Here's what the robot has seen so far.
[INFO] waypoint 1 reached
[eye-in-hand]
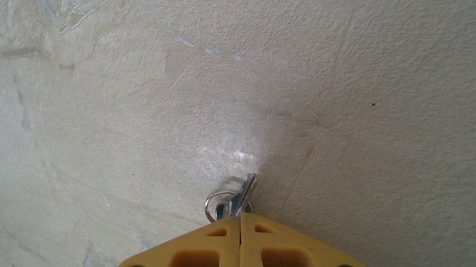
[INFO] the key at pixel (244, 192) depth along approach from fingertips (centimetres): 0.6
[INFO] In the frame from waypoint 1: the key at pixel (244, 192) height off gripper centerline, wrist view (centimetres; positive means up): 0.9
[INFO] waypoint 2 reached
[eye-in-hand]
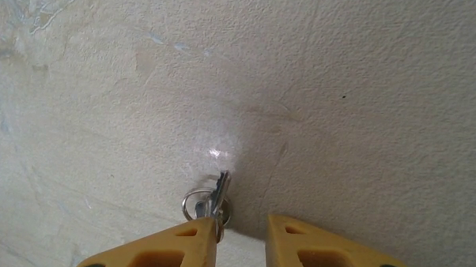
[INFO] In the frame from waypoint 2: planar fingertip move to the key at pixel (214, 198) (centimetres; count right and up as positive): [-0.9, 0.7]
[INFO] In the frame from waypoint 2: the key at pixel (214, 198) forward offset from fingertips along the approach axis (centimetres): 0.5
